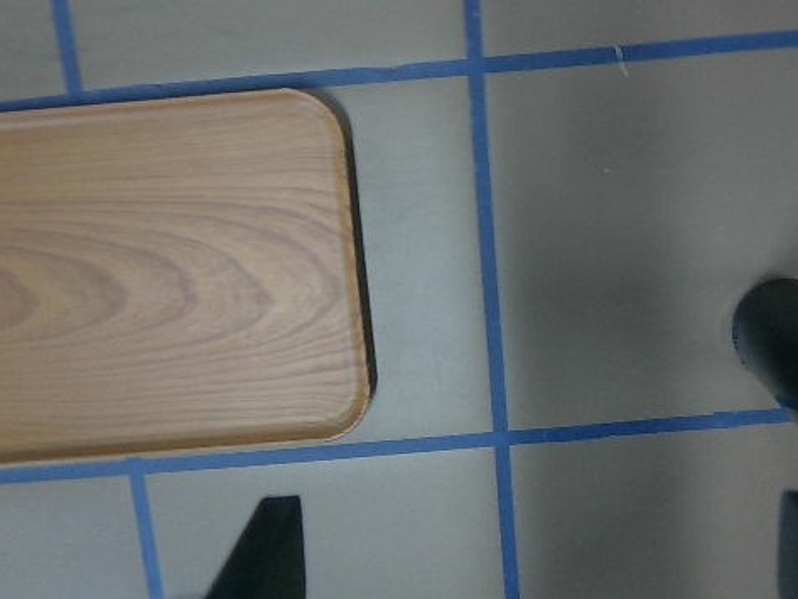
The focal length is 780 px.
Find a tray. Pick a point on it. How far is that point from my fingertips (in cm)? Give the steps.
Where the fingertips would meet: at (535, 512), depth: about 16.0 cm
Tray: at (145, 272), depth: about 48.9 cm
Ahead = object depth - fingertip depth = 48.9 - 16.0 = 32.9 cm
Right of the fingertips: about -22.0 cm
Down from the fingertips: about -3.1 cm
Total distance = sqrt(ahead^2 + right^2 + down^2) = sqrt(32.9^2 + (-22.0)^2 + (-3.1)^2) = 39.7 cm
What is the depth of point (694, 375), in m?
0.50
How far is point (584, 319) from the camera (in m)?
0.50
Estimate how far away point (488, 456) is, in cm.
51.3
